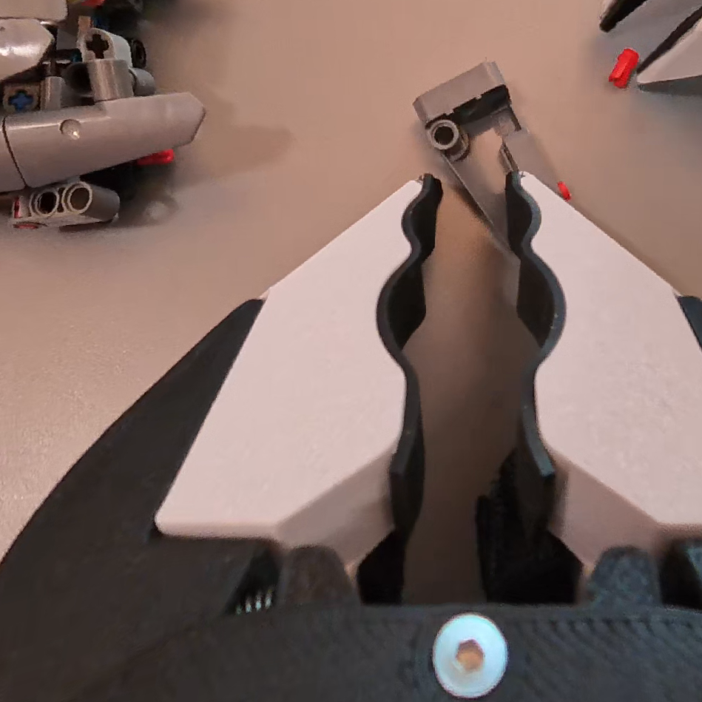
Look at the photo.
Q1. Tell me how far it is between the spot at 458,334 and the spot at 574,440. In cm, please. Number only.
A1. 7.8

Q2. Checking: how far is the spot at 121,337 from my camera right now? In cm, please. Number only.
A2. 15.4

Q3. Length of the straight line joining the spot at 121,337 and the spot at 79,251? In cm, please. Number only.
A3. 2.3

